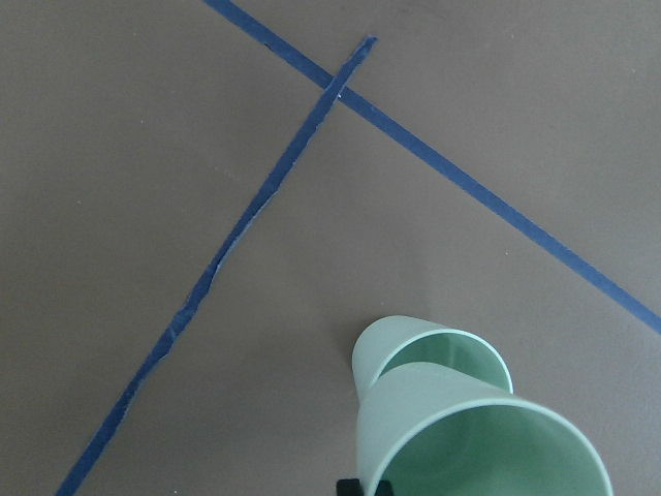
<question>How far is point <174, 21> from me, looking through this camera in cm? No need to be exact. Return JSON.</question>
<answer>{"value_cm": 28}</answer>
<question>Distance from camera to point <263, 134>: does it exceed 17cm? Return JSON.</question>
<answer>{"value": true}</answer>
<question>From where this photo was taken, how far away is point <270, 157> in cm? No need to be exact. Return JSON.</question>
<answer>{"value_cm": 29}</answer>
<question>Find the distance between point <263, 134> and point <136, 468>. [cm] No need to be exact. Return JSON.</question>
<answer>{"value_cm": 22}</answer>
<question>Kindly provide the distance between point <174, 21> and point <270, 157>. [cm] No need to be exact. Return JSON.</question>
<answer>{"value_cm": 10}</answer>
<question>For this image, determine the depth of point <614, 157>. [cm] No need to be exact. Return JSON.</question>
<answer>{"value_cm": 33}</answer>
